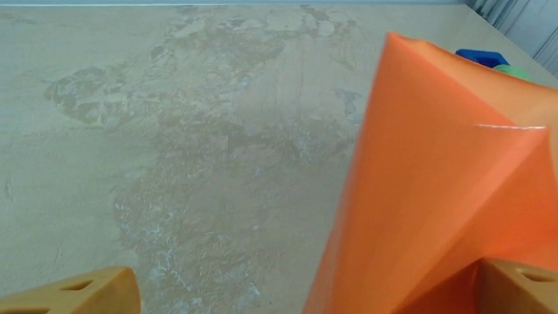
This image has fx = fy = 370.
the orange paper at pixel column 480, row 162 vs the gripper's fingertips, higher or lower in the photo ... Higher.
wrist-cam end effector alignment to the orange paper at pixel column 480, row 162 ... Right by 36 mm and up by 35 mm.
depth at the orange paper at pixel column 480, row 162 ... 75 mm.
